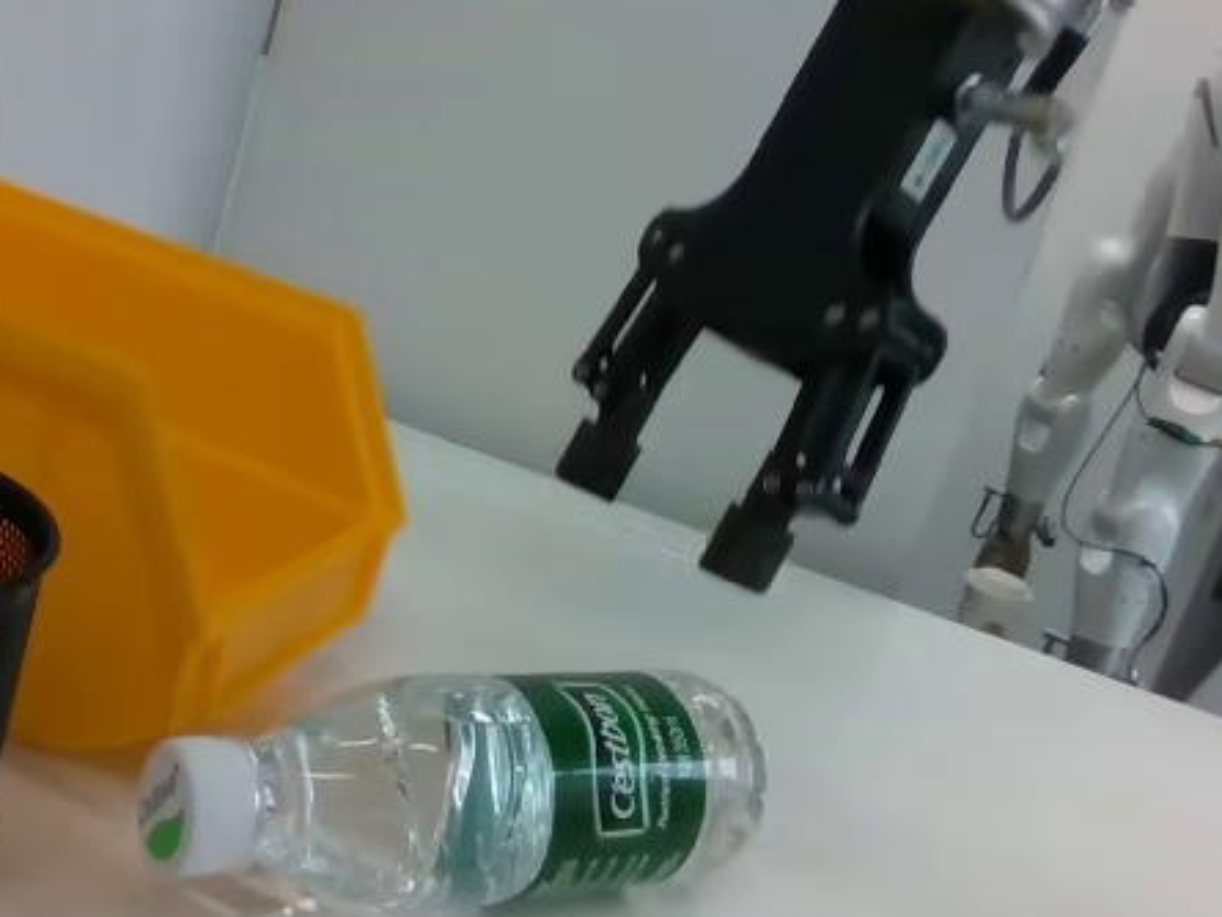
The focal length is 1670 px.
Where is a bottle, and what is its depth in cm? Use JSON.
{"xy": [459, 789], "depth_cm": 41.8}
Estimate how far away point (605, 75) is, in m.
0.841
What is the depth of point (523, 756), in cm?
42.8
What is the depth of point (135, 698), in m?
0.441
